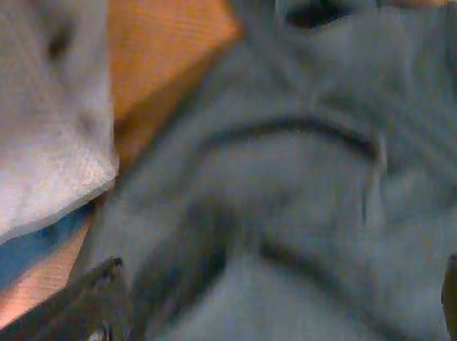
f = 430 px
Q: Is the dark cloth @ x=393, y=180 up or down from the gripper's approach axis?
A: down
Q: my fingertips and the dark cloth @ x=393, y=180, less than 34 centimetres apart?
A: yes
